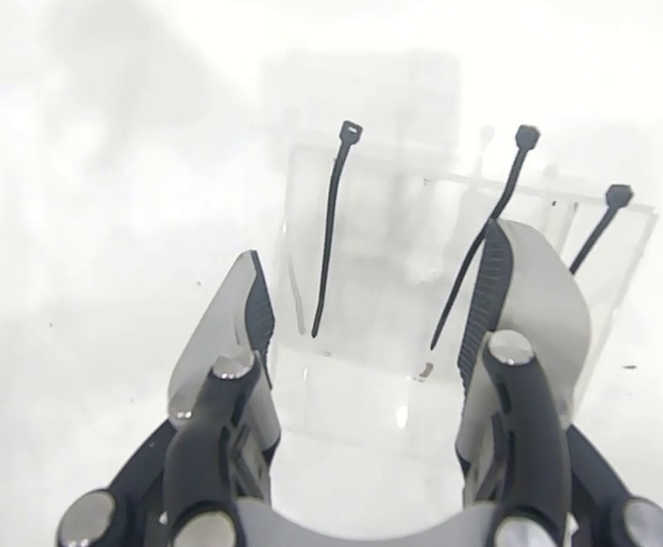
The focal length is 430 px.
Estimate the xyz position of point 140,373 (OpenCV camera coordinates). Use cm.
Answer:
(-8.7, 4.5, 20.7)

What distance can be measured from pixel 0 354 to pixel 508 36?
25.9cm

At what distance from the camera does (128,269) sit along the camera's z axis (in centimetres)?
18.8

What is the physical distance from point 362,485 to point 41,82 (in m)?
0.214

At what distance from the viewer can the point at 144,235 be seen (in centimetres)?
18.0

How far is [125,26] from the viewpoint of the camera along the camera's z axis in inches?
5.95

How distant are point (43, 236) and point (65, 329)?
1.75 inches

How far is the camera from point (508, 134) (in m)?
0.135

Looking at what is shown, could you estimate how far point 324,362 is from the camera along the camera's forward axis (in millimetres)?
184

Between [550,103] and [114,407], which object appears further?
[114,407]

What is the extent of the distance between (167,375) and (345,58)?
0.157m

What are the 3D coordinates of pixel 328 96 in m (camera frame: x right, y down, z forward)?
(0.000, -0.062, 0.144)

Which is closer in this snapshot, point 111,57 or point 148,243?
point 111,57

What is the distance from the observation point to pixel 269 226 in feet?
0.546

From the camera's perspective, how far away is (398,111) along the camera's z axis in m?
0.140

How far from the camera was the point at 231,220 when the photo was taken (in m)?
0.169

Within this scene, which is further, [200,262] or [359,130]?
[200,262]

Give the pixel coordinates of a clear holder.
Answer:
[349, 390]
